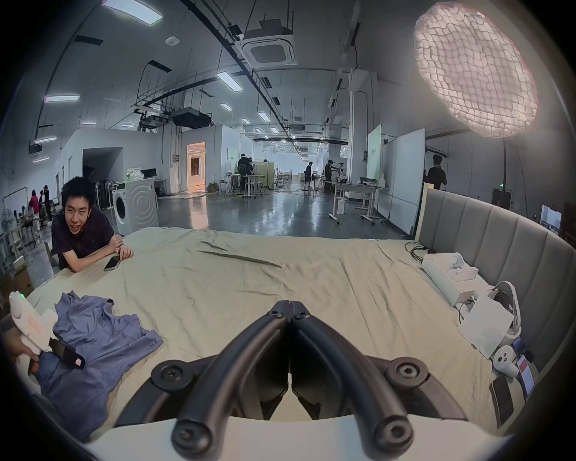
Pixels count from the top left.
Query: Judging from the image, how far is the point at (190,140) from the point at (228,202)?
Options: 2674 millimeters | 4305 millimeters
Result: 4305 millimeters
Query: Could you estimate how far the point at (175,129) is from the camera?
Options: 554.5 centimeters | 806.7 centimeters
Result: 554.5 centimeters
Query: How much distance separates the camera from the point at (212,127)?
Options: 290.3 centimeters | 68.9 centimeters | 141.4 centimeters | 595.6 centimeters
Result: 595.6 centimeters
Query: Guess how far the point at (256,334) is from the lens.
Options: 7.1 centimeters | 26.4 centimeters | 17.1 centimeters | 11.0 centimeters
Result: 7.1 centimeters
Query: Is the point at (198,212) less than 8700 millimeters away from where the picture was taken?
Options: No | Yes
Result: Yes
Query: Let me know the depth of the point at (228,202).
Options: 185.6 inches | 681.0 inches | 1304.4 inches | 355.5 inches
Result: 185.6 inches
